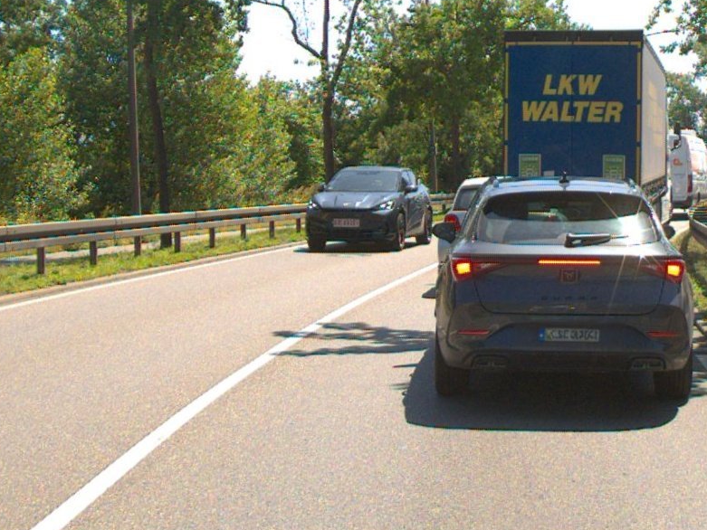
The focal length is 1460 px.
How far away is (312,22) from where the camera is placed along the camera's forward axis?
126 feet

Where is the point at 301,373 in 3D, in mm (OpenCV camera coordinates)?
(-377, 765, 11010)

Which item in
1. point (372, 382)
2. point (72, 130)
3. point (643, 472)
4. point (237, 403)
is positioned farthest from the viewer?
point (72, 130)

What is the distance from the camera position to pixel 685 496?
681 cm

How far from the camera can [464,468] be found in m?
7.60

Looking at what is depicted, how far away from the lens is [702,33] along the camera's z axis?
24.3m

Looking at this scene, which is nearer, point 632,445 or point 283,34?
point 632,445

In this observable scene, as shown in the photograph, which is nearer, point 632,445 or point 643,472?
point 643,472

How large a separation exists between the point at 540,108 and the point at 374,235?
4.31 metres

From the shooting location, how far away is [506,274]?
9044mm

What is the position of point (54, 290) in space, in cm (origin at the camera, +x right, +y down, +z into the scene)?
(-363, 29, 1816)

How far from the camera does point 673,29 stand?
84.6 feet

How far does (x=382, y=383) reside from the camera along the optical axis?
10583mm

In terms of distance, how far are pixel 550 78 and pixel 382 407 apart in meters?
18.0

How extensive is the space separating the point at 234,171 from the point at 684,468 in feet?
119

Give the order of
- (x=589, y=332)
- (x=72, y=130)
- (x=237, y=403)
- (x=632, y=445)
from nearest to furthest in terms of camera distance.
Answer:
(x=632, y=445), (x=589, y=332), (x=237, y=403), (x=72, y=130)

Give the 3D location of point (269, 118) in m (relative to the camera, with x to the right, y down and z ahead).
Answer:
(-2.81, -4.68, 49.22)

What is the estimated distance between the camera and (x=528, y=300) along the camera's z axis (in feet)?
29.3

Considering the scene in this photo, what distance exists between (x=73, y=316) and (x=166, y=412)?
6.45 metres

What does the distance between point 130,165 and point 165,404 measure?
31.3 m

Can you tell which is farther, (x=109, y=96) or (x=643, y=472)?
(x=109, y=96)

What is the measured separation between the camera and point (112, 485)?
283 inches

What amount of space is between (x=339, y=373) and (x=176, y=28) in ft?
56.4
